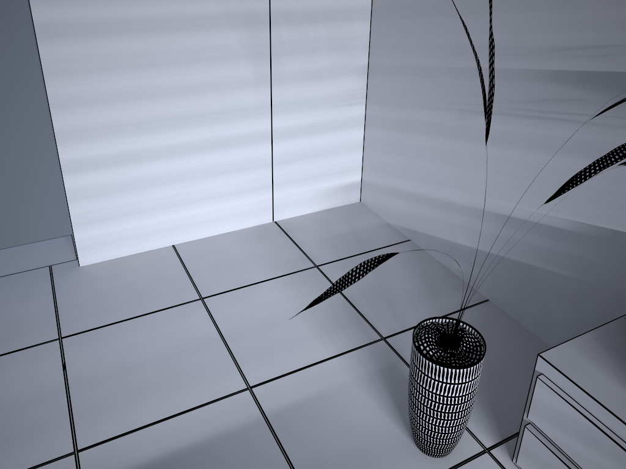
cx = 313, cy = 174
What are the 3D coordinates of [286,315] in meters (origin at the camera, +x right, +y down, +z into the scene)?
(-0.12, 0.63, 2.40)

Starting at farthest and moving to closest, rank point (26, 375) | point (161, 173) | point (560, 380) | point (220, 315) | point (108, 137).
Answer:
point (161, 173)
point (108, 137)
point (220, 315)
point (26, 375)
point (560, 380)

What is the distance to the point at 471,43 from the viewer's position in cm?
131

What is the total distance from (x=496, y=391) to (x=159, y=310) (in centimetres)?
145

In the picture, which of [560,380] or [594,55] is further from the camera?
[594,55]

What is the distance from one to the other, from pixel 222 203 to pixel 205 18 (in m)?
0.99

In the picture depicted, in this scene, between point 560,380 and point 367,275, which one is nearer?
point 560,380

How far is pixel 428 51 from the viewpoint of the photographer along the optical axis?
2594 mm

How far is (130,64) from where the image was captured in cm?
247

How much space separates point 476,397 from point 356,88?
5.78ft

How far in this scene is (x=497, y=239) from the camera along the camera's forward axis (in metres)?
2.41

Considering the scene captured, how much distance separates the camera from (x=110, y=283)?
260 cm

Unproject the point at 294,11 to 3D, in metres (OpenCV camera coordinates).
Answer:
(-0.09, -0.83, 2.75)

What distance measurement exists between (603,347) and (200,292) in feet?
5.52

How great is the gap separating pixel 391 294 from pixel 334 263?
363 mm

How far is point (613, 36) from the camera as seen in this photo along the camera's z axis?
1768 mm

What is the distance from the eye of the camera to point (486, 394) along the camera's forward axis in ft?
6.58

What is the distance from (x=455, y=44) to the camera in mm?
2423

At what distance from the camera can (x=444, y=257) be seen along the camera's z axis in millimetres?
2772

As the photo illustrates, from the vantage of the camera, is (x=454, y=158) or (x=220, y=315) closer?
(x=220, y=315)

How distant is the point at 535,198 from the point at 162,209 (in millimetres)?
1802

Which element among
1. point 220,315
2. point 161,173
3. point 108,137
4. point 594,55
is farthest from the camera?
point 161,173

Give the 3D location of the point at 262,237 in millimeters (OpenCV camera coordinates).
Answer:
(-281, 353, 3007)
